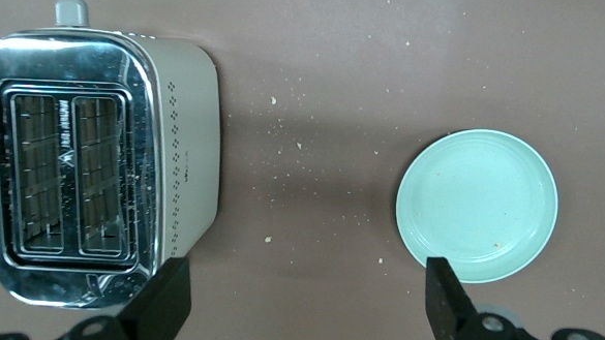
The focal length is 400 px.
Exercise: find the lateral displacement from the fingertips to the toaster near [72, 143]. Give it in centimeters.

Around 21.0 cm left.

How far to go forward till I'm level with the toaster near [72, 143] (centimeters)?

Approximately 17.3 cm.

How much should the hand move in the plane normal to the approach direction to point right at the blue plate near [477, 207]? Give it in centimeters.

Move the gripper 19.2 cm right and 8.7 cm down.

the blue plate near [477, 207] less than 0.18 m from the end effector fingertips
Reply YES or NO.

NO

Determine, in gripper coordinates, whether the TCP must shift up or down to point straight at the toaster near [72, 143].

For pointing at the toaster near [72, 143], the required vertical shift in the tool frame is up.

